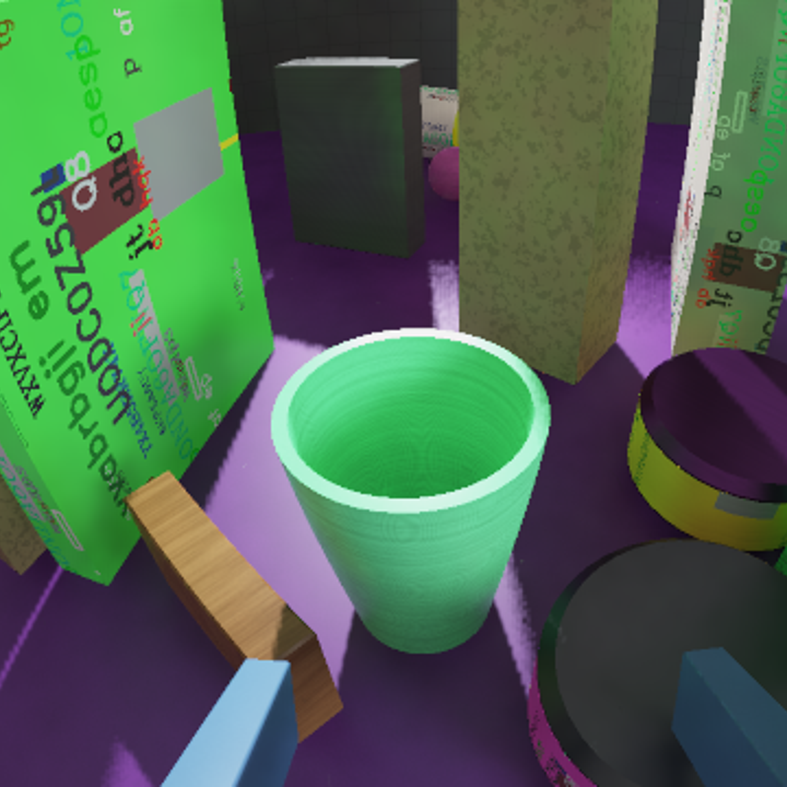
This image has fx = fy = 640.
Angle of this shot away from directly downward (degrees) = 51
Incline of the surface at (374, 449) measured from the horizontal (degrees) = 82
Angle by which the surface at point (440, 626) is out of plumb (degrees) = 9
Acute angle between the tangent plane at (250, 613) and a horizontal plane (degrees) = 0
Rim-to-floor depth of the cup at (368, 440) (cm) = 7.6
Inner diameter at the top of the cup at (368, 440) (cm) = 5.8
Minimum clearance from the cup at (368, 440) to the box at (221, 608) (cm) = 1.6
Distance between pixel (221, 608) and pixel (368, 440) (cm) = 6.5
